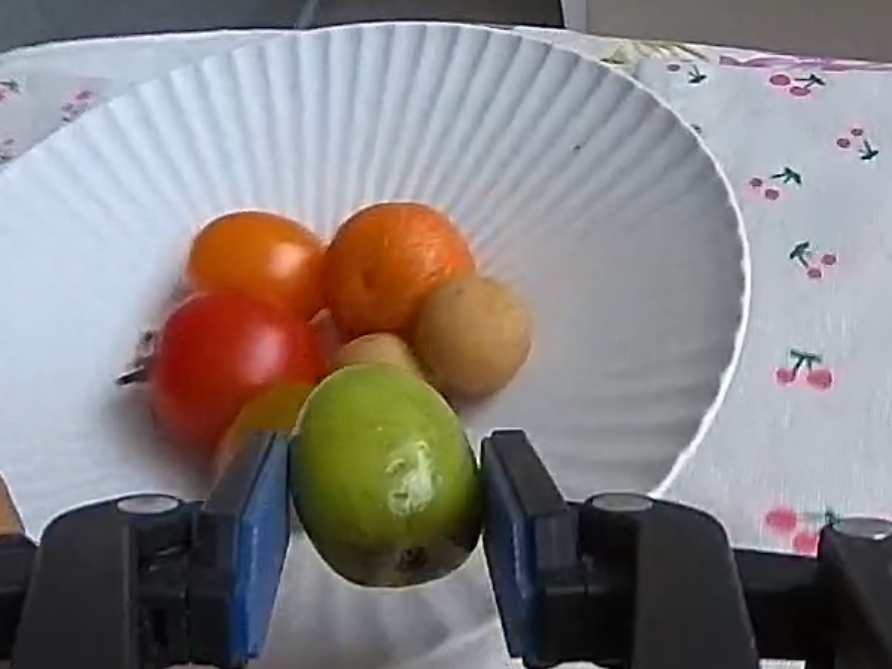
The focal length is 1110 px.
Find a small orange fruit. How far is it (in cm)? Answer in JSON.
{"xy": [387, 254], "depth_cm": 25.1}
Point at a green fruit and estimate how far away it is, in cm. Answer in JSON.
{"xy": [387, 489], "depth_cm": 13.1}
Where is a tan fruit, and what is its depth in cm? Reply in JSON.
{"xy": [469, 334], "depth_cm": 22.9}
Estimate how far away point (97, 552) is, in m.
0.09
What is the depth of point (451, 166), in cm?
29.3
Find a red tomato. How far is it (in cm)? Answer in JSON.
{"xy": [222, 347], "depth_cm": 24.0}
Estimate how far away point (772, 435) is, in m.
0.24
